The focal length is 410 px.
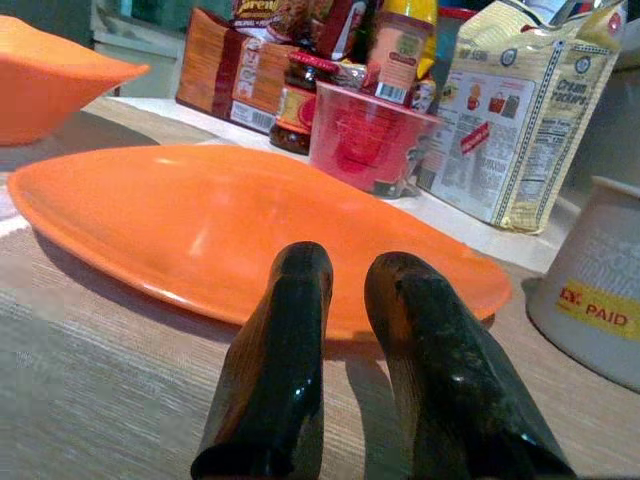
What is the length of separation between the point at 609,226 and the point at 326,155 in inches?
10.23

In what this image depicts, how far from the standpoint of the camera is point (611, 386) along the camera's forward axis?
17.5 cm

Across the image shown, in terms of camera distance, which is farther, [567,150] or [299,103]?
[299,103]

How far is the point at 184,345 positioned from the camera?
12.3 cm

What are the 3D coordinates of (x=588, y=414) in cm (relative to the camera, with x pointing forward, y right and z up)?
(15.2, 10.1, -6.8)

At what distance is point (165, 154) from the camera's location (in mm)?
255

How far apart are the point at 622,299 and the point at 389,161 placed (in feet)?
0.777

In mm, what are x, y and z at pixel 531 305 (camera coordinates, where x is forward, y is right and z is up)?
(221, 116, -39)

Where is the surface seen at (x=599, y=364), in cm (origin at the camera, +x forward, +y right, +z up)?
(18.1, 12.5, -5.8)

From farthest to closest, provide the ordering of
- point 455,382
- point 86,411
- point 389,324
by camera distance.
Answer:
point 86,411 → point 389,324 → point 455,382

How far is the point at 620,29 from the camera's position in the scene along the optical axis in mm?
357

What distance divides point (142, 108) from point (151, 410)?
1.444ft

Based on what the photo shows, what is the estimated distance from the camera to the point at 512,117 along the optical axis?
0.384 meters

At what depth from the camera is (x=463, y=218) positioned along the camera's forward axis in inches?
16.53

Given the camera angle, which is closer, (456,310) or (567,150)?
(456,310)

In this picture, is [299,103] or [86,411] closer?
[86,411]

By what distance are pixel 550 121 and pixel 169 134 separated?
35.9 centimetres

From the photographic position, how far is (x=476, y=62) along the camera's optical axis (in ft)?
1.383

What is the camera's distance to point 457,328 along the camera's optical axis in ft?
0.221

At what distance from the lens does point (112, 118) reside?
0.375m

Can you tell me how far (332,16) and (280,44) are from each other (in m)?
0.073

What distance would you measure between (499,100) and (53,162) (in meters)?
0.380

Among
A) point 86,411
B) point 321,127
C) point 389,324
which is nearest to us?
point 389,324
